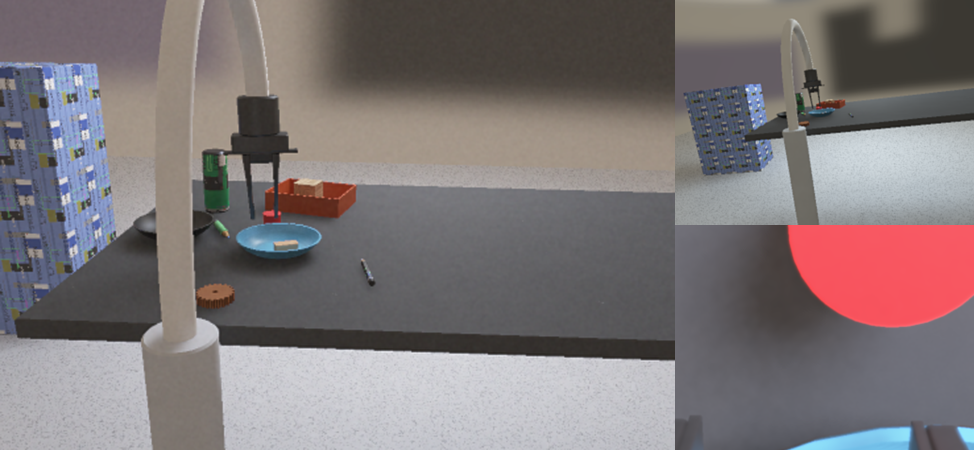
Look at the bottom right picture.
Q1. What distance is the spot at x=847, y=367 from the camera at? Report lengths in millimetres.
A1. 148 millimetres or so.

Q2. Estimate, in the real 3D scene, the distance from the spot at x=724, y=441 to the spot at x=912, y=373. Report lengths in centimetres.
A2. ~5.0 centimetres

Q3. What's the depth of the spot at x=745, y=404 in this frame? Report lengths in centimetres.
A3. Its depth is about 15.2 centimetres.

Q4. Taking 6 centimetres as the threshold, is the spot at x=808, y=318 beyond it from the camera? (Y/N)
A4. Y

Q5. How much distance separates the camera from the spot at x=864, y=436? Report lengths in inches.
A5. Somewhere near 4.8 inches.

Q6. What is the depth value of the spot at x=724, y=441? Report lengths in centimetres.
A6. The spot at x=724, y=441 sits about 15.6 centimetres away.

